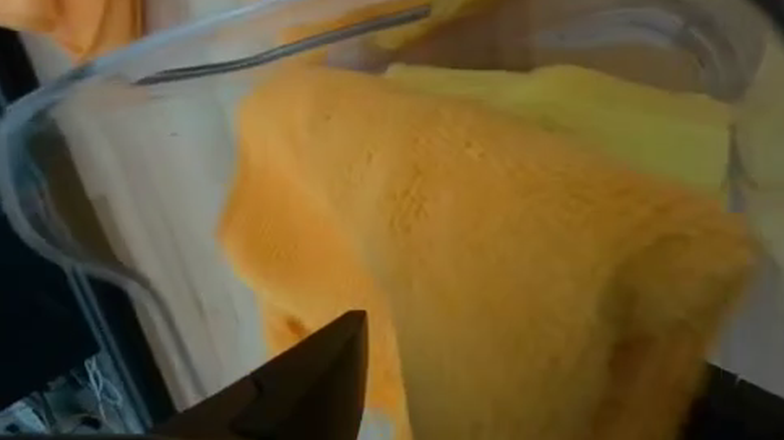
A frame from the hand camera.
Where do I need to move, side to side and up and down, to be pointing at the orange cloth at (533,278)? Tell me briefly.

0.4 centimetres right and 2.4 centimetres up should do it.

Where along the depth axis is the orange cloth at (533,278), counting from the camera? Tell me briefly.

Somewhere near 8.0 centimetres.

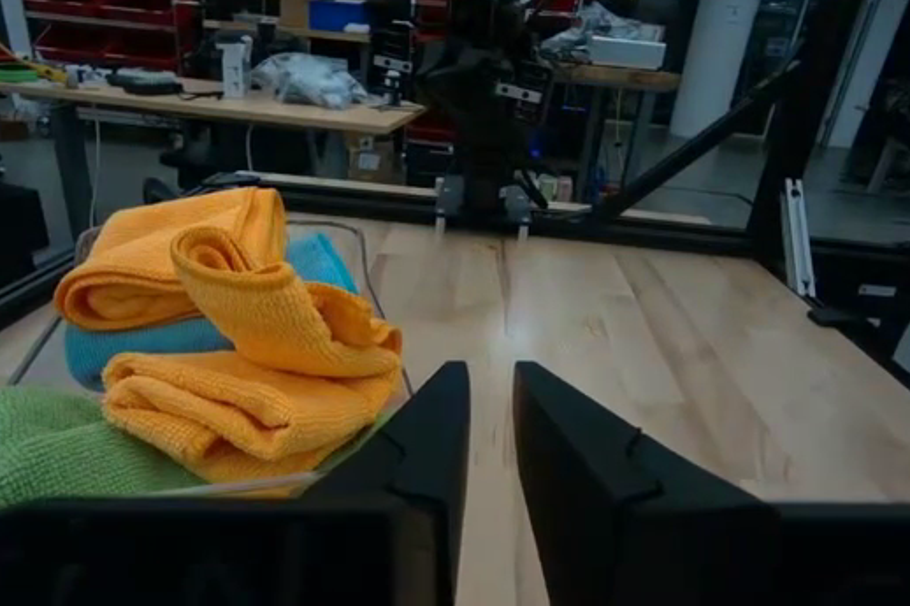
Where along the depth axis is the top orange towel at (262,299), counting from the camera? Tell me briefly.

Somewhere near 20.9 centimetres.

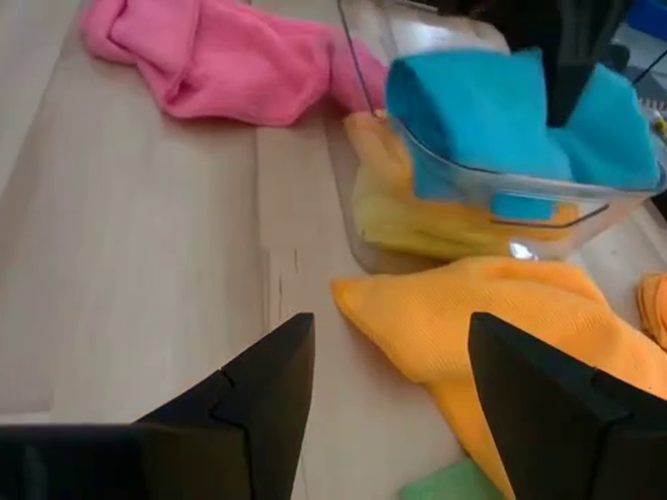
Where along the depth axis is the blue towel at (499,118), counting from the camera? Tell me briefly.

Somewhere near 23.9 centimetres.

